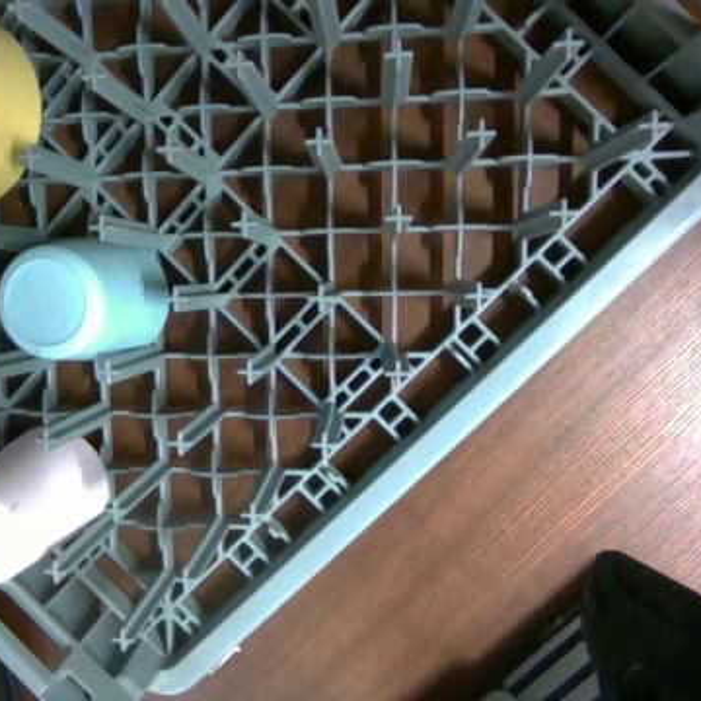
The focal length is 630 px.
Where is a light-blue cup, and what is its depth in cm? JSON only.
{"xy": [82, 289], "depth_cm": 31.0}
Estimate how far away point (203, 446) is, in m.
0.422
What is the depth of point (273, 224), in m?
0.394
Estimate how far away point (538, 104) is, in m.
0.370
